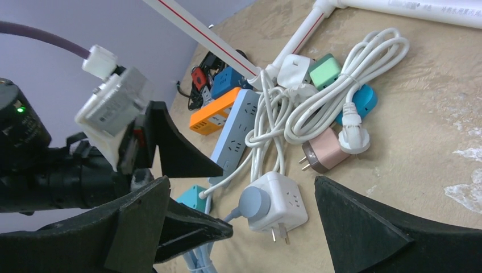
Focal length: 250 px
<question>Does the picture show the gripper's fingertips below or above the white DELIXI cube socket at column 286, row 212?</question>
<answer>Above</answer>
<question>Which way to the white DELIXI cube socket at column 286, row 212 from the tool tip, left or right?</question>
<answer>Right</answer>
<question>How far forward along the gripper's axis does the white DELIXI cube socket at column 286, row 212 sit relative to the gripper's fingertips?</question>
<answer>~47 mm</answer>
